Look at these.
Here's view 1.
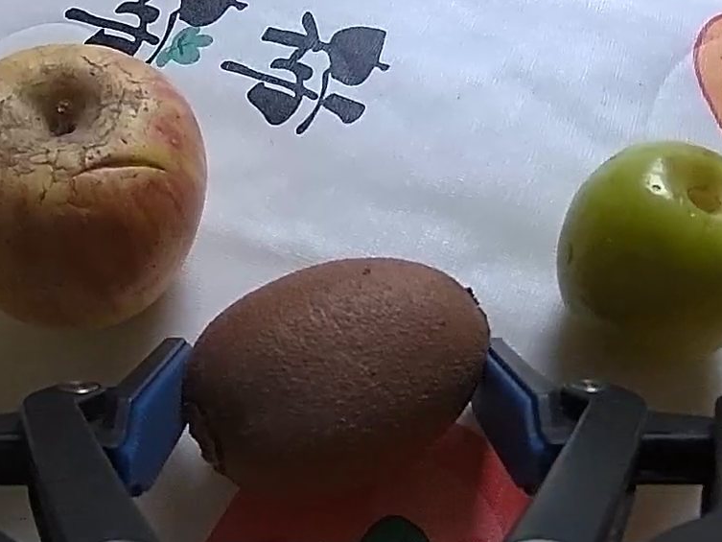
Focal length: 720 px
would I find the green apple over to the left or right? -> right
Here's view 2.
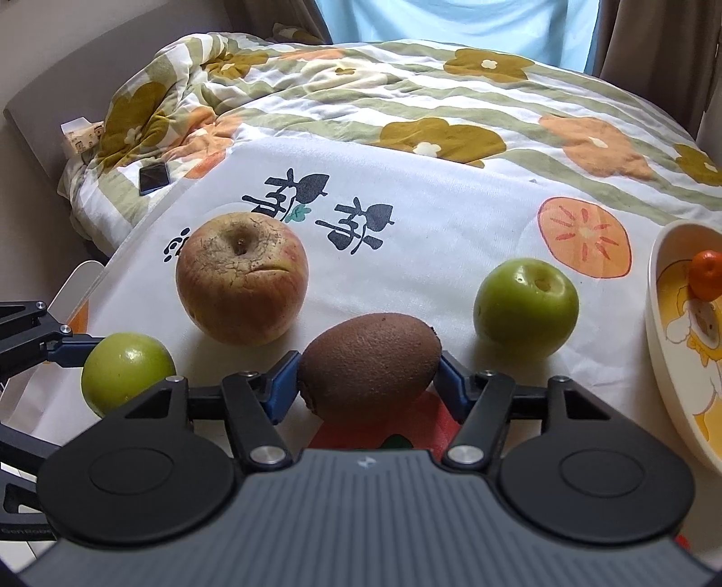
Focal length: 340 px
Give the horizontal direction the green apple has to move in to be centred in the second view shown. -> left
